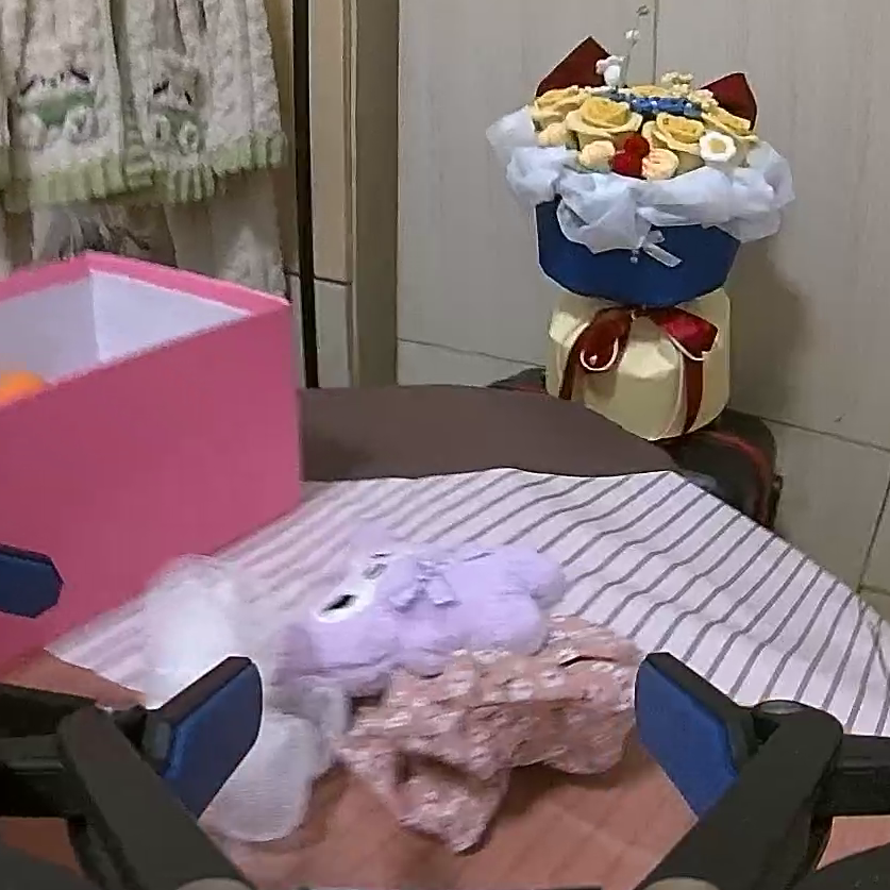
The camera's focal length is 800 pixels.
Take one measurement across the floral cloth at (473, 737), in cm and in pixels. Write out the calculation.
Physical size ≈ 9.2 cm
Edge pixels: (378, 793), (634, 645)
Size in pixels = sqrt((634 - 378)^2 + (793 - 645)^2) = 296 px
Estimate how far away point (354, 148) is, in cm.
117.5
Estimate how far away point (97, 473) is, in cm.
29.8
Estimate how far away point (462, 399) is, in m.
0.552
